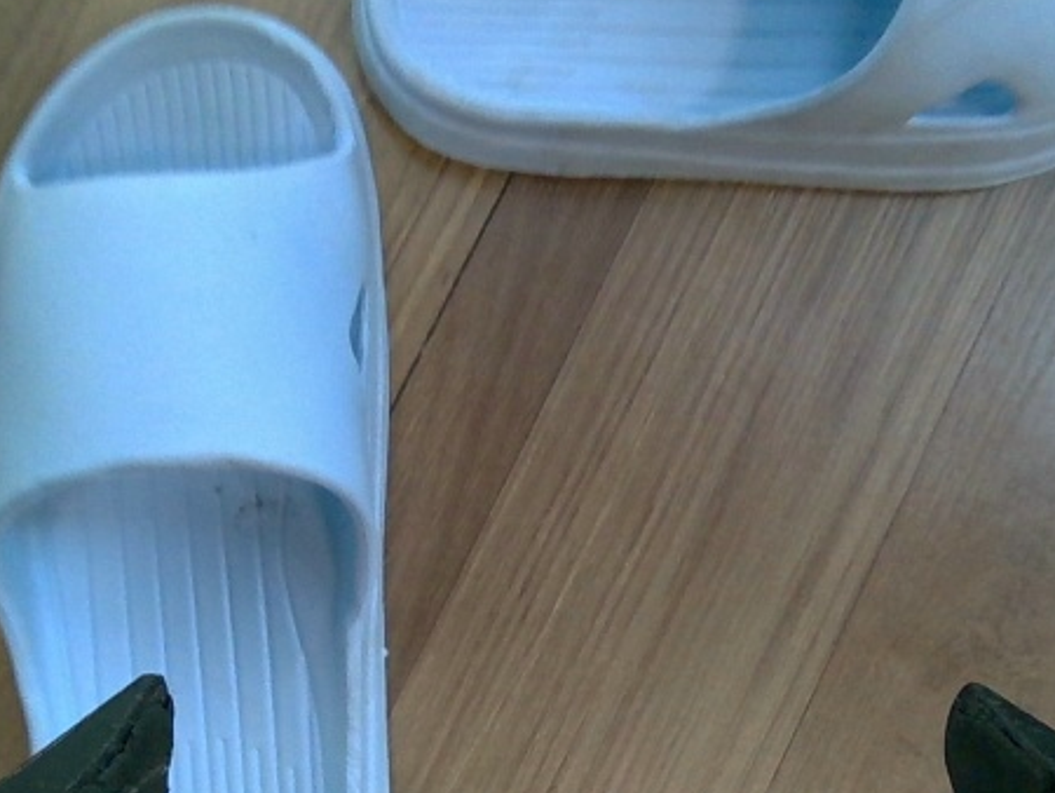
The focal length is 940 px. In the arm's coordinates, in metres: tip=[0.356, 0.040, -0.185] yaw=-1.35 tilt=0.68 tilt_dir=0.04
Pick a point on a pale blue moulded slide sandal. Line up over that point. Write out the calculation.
Pale blue moulded slide sandal: pixel (184, 341)
Where the gripper would land: (426, 661)
Gap right in the image ≈ -0.059 m
Gap up in the image ≈ 0.067 m
Image right, in the arm's axes = (cos(yaw), sin(yaw)) = (cos(-1.35), sin(-1.35)) = (0.219, -0.976)
Image up, in the arm's axes = (-sin(yaw), cos(yaw)) = (0.976, 0.219)
Move = gap right × image right + gap up × image up = -0.059 × (0.219, -0.976) + 0.067 × (0.976, 0.219) = (0.052, 0.072) m
Target = tip + move = (0.356, 0.040) + (0.052, 0.072) = (0.408, 0.112) m
Length of the move = √(0.052² + 0.072²) = 0.089 m
Lined up to begin with (within 0.02 m)? 0.089 ≥ 0.02, so no
